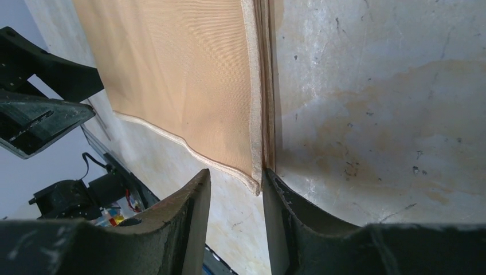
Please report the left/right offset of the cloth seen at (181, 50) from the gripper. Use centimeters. 3.8 to the left
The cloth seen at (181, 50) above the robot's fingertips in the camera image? yes
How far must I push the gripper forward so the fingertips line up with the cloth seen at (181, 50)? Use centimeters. 7.5
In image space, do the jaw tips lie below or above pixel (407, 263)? above
